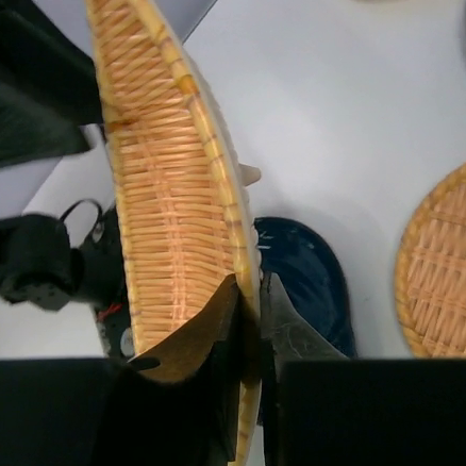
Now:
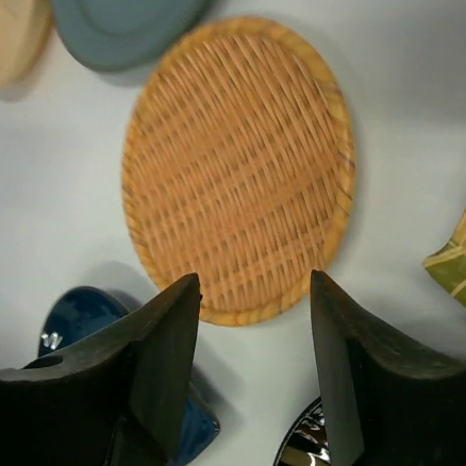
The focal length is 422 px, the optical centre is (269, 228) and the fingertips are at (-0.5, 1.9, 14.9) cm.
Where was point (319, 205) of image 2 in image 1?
out of view
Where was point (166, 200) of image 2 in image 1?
[459, 242]
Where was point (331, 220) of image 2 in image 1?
out of view
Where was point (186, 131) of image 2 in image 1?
out of view
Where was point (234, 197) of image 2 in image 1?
out of view
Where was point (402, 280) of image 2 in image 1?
out of view
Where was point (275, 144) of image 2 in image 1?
out of view
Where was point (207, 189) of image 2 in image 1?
out of view
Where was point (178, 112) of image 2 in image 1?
out of view
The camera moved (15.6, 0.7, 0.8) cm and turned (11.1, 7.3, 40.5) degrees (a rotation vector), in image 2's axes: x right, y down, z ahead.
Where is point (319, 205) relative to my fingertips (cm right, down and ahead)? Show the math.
In image 1: out of view, so can't triangulate
Depth by eye ≈ 21.1 cm
Right of the camera = (x - centre x) × depth / focal length = (319 - 269) × 21.1 / 422 = 2.5 cm
Down from the camera = (y - centre y) × depth / focal length = (205 - 228) × 21.1 / 422 = -1.2 cm
From the fingertips = (right, down, depth) - fingertips = (2.5, -1.2, 21.1) - (-0.5, 1.9, 14.9) = (3.0, -3.1, 6.2) cm
Would the fingertips close on that exact spot? no
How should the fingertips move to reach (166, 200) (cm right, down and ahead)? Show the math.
In image 1: (459, 242)
Lens distortion: small
With the camera's turn undone = (459, 242) rotated by (-11.1, -7.3, -40.5) degrees = (394, 212)
Parallax in x = 394 - 166 = 228 px
Pixels from centre = 394 - 269 = 125 px
Depth = (focal length × move right - pixels from centre × move ahead) / parallax = (422 × 15.6 - 125 × 0.8) / 228 = (6583.2 - 100) / 228 = 6483.2 / 228 = 28.4 cm
Right of the camera = (x - centre x) × depth / focal length = (166 - 269) × 28.4 / 422 = -6.9 cm
Down from the camera = (y - centre y) × depth / focal length = (200 - 228) × 28.4 / 422 = -1.9 cm
From the fingertips = (right, down, depth) - fingertips = (-6.9, -1.9, 28.4) - (-0.5, 1.9, 14.9) = (-6.4, -3.8, 13.5) cm
Would the fingertips close on that exact spot? no
